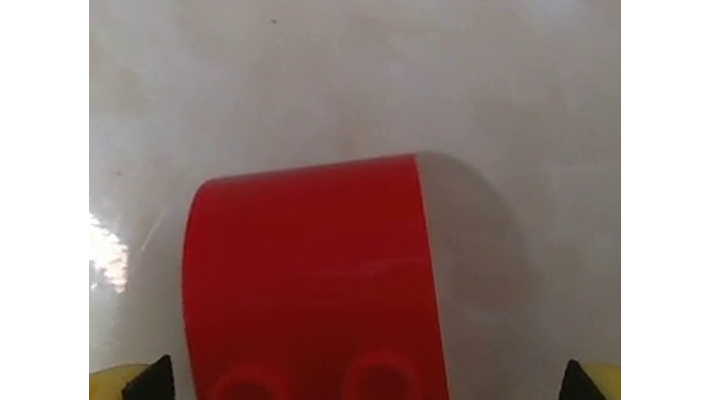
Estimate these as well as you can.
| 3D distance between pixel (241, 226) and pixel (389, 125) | 28 millimeters |
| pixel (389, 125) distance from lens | 97 millimeters |
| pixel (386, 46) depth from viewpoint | 95 millimeters |
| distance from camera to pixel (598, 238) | 99 millimeters |
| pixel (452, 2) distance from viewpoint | 93 millimeters |
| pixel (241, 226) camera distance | 80 millimeters |
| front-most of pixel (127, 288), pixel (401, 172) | Pixel (401, 172) |
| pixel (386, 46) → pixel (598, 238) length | 42 millimeters |
